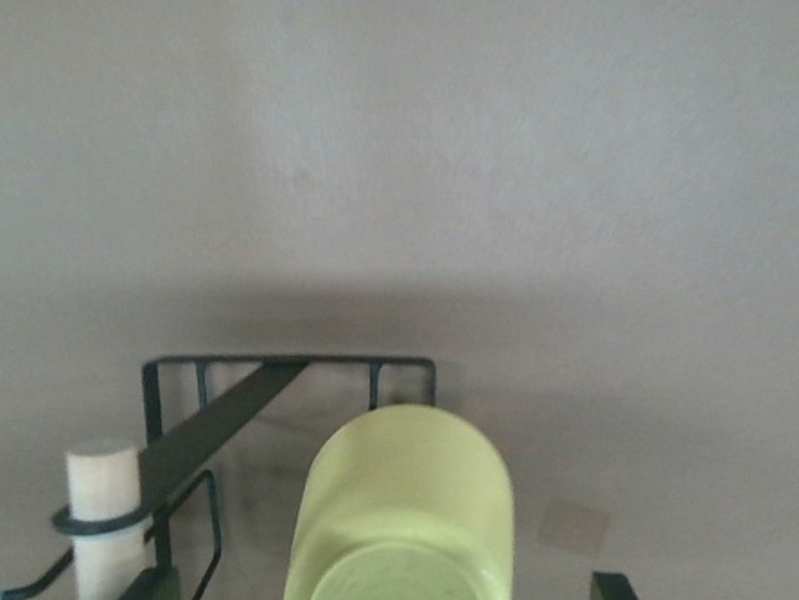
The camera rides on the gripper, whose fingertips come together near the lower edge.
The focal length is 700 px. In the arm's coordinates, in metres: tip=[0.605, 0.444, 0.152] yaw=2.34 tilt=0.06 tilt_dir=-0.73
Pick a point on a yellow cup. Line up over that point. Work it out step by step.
Yellow cup: pixel (399, 563)
Where the gripper would land: (393, 588)
Offset right in the picture ≈ 0.001 m
Offset up in the picture ≈ 0.007 m
Picture right, in the arm's axes = (cos(yaw), sin(yaw)) = (cos(2.34), sin(2.34)) = (-0.696, 0.718)
Picture up, in the arm's axes = (-sin(yaw), cos(yaw)) = (-0.718, -0.696)
Move = offset right · picture right + offset up · picture up = 0.001 · (-0.696, 0.718) + 0.007 · (-0.718, -0.696) = (-0.006, -0.004) m
Goal = tip + move = (0.605, 0.444) + (-0.006, -0.004) = (0.599, 0.440) m
Distance to move = √((-0.006)² + (-0.004)²) = 0.007 m
Lined up already (within 0.02 m)? 0.007 < 0.02, so yes
